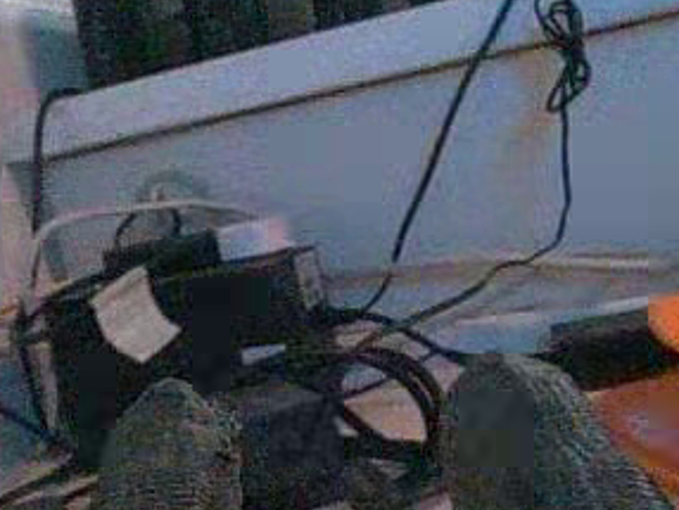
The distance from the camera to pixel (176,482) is 7.7 cm.
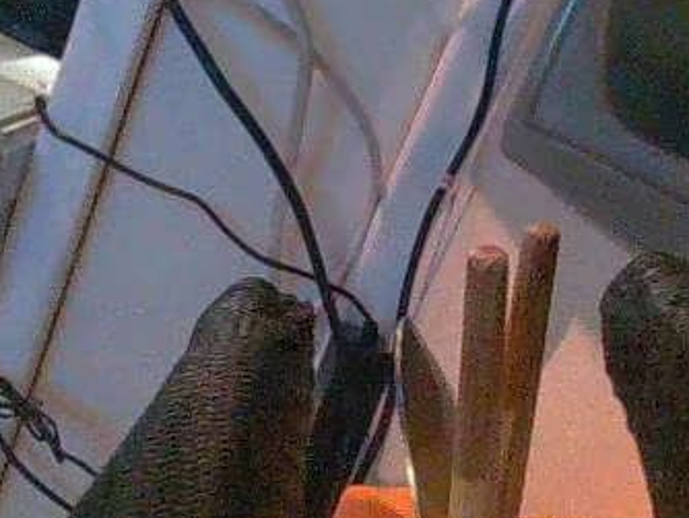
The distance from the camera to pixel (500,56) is 47.0 cm.
